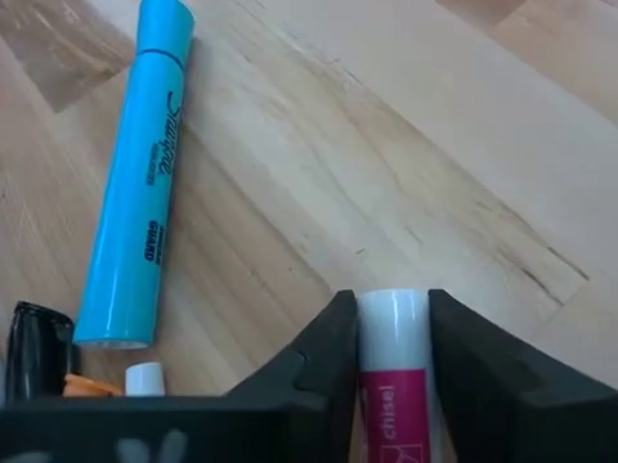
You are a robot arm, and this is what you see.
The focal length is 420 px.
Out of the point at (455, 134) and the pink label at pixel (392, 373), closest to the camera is the pink label at pixel (392, 373).
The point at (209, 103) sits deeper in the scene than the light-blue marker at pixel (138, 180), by 2.5cm.
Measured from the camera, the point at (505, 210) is 10.6cm away.
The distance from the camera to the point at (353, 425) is 9.4cm.
